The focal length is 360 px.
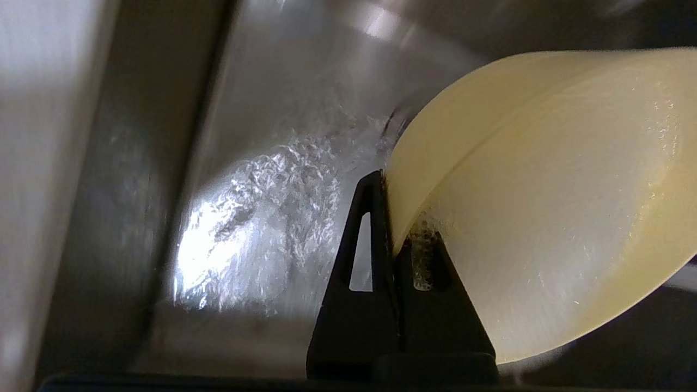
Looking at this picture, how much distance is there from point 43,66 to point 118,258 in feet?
0.44

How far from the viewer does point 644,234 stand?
136 mm

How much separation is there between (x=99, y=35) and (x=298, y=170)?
230mm

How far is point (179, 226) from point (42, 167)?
20.2 cm

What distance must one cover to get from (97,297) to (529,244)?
0.23 meters

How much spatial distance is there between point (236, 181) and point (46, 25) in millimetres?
222

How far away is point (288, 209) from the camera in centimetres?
36.7

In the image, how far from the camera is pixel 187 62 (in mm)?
268

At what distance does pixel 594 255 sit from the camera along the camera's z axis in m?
0.14

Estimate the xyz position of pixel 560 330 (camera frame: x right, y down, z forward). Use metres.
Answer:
(0.086, 0.053, 0.144)

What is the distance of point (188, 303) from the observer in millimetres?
345

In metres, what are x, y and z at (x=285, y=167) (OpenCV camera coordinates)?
(-0.065, -0.034, 0.361)

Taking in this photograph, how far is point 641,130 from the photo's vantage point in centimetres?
12.3

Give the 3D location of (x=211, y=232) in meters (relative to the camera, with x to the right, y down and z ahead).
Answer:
(-0.135, 0.031, 0.347)

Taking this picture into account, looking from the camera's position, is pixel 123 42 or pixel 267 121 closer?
pixel 123 42

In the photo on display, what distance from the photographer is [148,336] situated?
327 millimetres

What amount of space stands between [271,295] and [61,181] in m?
0.25

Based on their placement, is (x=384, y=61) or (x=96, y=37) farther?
(x=384, y=61)

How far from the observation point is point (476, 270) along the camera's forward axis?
147 millimetres

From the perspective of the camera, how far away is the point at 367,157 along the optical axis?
0.39 meters

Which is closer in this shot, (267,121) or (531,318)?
(531,318)
